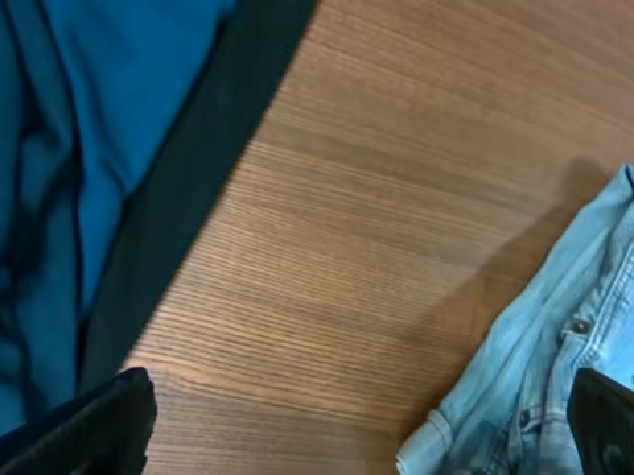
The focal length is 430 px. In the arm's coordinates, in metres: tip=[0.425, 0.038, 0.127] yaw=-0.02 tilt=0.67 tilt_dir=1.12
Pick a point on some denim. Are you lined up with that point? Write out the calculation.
Denim: pixel (633, 309)
Where the gripper would land if it went straight down: (278, 337)
Gap right in the picture ≈ 0.181 m
Gap up in the picture ≈ 0.017 m
Picture right, in the arm's axes = (cos(yaw), sin(yaw)) = (cos(-0.02), sin(-0.02)) = (1.000, -0.020)
Picture up, in the arm's axes = (-sin(yaw), cos(yaw)) = (0.020, 1.000)
Move = gap right × picture right + gap up × picture up = 0.181 × (1.000, -0.020) + 0.017 × (0.020, 1.000) = (0.181, 0.013) m
New position = tip + move = (0.425, 0.038) + (0.181, 0.013) = (0.606, 0.051) m
Distance to move = √(0.181² + 0.013²) = 0.181 m
Lined up (within 0.02 m)? 0.181 ≥ 0.02, so no
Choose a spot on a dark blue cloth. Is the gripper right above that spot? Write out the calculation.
Dark blue cloth: pixel (69, 71)
Where the gripper would land if it went straight down: (278, 337)
Gap right in the picture ≈ -0.100 m
Gap up in the picture ≈ 0.119 m
Picture right, in the arm's axes = (cos(yaw), sin(yaw)) = (cos(-0.02), sin(-0.02)) = (1.000, -0.020)
Picture up, in the arm's axes = (-sin(yaw), cos(yaw)) = (0.020, 1.000)
Move = gap right × picture right + gap up × picture up = -0.100 × (1.000, -0.020) + 0.119 × (0.020, 1.000) = (-0.098, 0.121) m
New position = tip + move = (0.425, 0.038) + (-0.098, 0.121) = (0.327, 0.159) m
Distance to move = √((-0.098)² + 0.121²) = 0.156 m
Lined up (within 0.02 m)? 0.156 ≥ 0.02, so no
